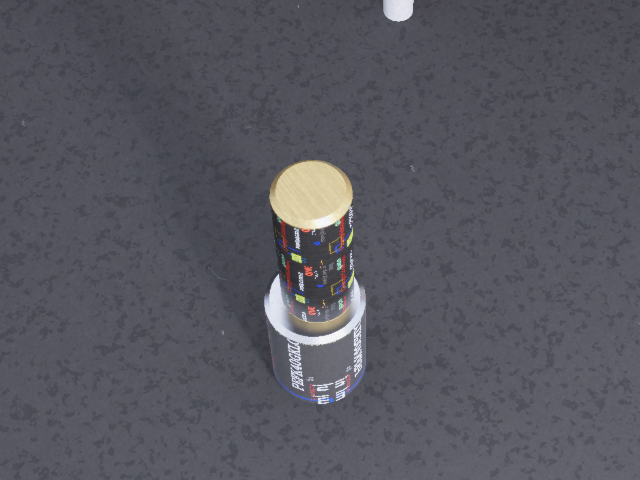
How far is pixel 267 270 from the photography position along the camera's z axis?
1059mm

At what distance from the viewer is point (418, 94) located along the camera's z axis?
1152 mm

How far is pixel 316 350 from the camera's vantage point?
2.987 ft

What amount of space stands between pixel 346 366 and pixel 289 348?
0.054 metres

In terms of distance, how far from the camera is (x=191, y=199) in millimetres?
1100

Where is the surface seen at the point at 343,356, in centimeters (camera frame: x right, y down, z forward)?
(1.7, 8.6, 93.2)

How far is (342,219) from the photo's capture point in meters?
0.803

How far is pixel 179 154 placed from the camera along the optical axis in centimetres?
112.5

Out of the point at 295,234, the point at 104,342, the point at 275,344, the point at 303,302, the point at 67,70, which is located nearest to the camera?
the point at 295,234

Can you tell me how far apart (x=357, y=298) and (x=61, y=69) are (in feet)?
1.400

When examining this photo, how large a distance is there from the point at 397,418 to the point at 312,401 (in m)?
0.067

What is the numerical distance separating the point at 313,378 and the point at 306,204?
0.643ft

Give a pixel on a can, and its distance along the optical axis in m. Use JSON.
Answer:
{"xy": [314, 239], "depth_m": 0.807}

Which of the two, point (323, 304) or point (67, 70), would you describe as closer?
point (323, 304)

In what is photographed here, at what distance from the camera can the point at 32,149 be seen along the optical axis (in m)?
1.133

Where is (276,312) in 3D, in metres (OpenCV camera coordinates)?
(-0.031, 0.052, 0.913)

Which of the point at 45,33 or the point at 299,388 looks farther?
the point at 45,33

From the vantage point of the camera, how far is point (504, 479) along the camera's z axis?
95.6 cm
